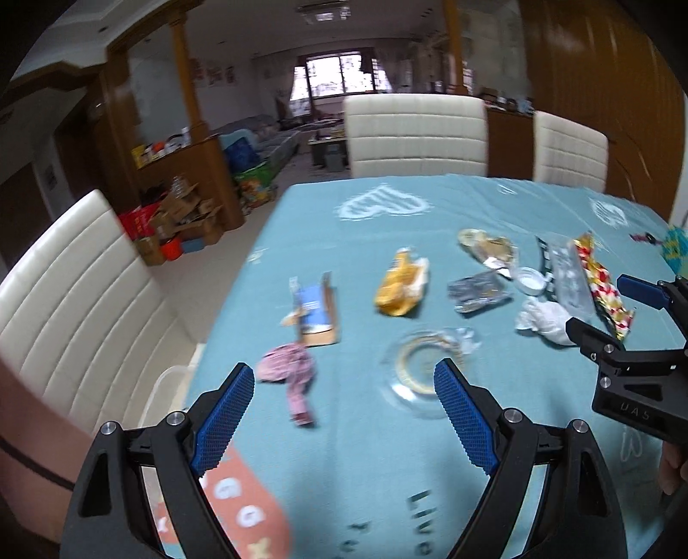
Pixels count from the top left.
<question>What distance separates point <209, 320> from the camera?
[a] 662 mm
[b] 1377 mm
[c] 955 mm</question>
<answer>b</answer>
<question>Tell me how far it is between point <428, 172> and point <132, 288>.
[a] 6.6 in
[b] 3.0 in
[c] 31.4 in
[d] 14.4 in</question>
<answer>c</answer>
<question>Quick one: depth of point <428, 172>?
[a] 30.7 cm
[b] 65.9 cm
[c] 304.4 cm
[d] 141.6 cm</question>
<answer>b</answer>
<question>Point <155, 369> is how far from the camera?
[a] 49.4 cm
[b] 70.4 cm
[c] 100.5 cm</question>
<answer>a</answer>
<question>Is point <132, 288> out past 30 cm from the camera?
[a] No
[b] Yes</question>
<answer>b</answer>
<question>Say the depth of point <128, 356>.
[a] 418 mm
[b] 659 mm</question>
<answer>a</answer>
